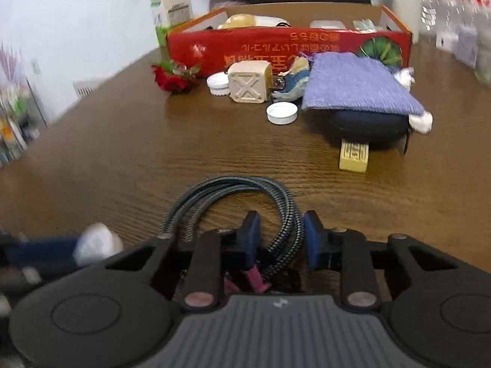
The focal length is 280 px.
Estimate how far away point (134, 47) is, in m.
0.818
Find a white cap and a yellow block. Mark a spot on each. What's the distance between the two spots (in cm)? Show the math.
White cap: pixel (282, 113), depth ≈ 26.4 cm
Yellow block: pixel (354, 156), depth ≈ 20.6 cm
Gap in the image plane ≈ 6.8 cm
Depth gap = 26.4 - 20.6 = 5.8 cm
Straight-line distance = √(gap in the image plane² + depth gap²) = √(6.8² + 5.8²) = 8.9 cm
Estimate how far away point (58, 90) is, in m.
1.063
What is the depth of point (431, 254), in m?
0.074
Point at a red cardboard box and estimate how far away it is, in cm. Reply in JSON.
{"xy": [288, 48], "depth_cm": 32.1}
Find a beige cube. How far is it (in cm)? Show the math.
Pixel: (249, 87)
Opposite edges: (228, 82), (272, 82)
Apparent size = 272 - 228 = 44 px
Physical size ≈ 4.8 cm
Depth = focal length · physical size / apparent size = 280 · 4.8 / 44 = 30.5 cm
